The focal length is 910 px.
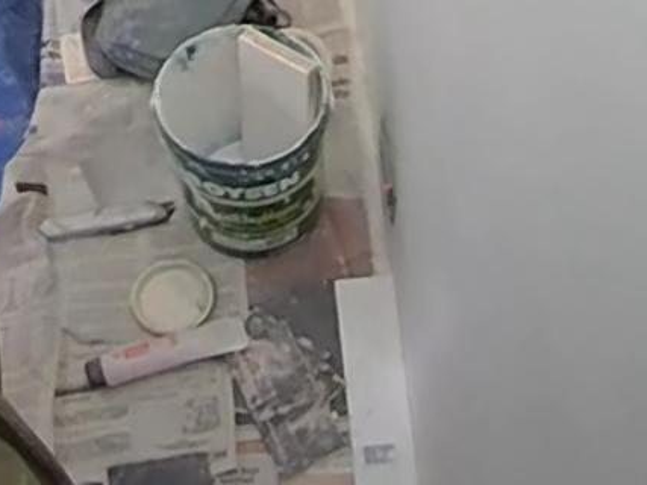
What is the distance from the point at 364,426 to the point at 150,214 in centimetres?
37.0

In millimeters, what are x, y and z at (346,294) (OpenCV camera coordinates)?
(27, 63, 1089)

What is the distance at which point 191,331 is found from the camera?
1.04 m

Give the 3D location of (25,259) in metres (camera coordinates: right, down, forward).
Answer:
(-0.361, 0.021, 1.102)

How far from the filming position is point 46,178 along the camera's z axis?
1145 mm

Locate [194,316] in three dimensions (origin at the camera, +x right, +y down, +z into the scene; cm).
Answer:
(-15.0, 8.5, 105.4)

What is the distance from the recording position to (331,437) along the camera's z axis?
99.3cm

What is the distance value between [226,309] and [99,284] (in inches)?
6.07

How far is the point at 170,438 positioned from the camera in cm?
99.5

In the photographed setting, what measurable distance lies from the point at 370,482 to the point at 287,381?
14.4 centimetres

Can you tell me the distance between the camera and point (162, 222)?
1.13 m

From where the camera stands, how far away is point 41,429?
3.267 feet

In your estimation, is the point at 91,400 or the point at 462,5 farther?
the point at 91,400

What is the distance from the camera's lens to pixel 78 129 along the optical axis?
116.0 centimetres

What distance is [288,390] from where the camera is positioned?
101.7 cm

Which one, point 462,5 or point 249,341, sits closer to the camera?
point 462,5

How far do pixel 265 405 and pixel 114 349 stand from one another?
18.3 cm

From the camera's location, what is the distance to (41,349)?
3.418ft

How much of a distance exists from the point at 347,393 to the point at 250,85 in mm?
386

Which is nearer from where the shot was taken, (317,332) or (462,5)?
(462,5)

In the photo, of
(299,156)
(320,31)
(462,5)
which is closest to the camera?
(462,5)

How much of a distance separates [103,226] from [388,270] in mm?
351

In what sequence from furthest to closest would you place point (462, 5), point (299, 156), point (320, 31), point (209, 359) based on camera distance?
1. point (320, 31)
2. point (209, 359)
3. point (299, 156)
4. point (462, 5)
